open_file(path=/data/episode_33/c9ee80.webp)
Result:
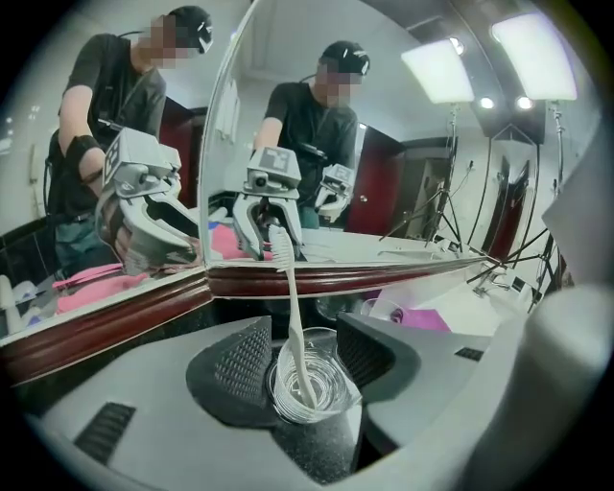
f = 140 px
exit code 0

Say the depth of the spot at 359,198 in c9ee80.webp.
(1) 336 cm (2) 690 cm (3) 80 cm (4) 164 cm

(4) 164 cm

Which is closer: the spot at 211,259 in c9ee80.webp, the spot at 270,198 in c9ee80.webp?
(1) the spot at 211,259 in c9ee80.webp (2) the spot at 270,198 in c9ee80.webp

(1) the spot at 211,259 in c9ee80.webp

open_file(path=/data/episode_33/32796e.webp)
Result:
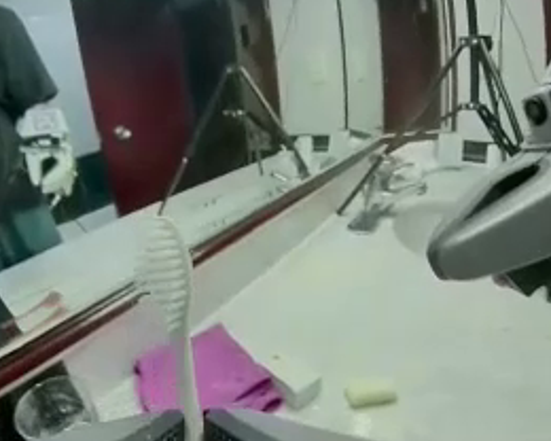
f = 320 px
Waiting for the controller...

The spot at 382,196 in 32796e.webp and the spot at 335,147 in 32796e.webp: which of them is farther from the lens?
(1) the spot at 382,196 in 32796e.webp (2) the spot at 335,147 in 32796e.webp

(2) the spot at 335,147 in 32796e.webp

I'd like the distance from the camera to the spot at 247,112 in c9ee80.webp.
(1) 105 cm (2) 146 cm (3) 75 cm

(1) 105 cm

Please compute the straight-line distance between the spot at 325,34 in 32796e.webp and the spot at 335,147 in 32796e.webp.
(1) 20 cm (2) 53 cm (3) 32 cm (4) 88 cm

(2) 53 cm

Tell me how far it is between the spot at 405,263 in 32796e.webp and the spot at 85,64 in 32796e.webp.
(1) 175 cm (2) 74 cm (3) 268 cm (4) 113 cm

(1) 175 cm

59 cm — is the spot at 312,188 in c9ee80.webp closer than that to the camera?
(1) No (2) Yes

(1) No

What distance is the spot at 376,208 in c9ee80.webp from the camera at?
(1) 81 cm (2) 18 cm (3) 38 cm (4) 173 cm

(4) 173 cm

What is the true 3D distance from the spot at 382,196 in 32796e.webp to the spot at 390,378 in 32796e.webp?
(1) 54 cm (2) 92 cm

(1) 54 cm

